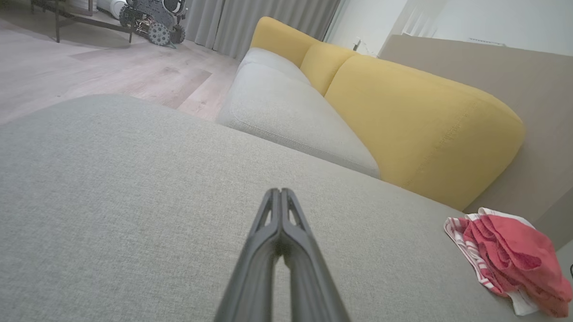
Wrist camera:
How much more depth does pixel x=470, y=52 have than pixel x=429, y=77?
About 18.2 cm

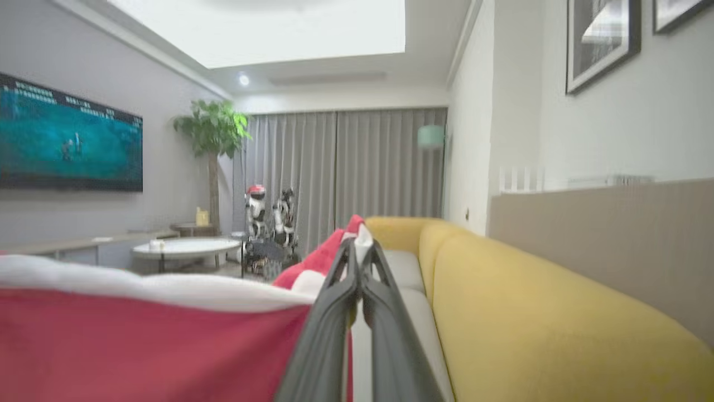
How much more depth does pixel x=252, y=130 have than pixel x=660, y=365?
About 347.8 cm

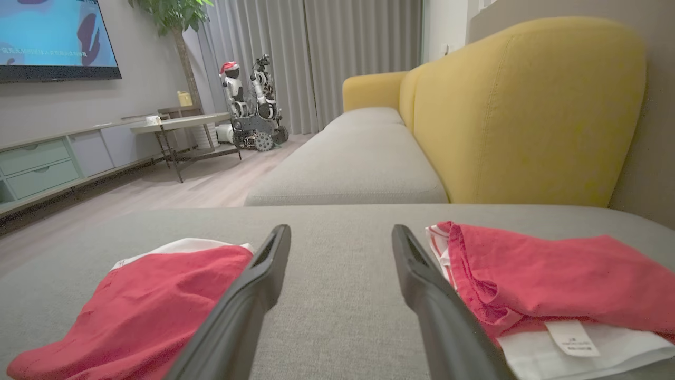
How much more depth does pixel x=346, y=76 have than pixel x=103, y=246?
About 293.2 cm

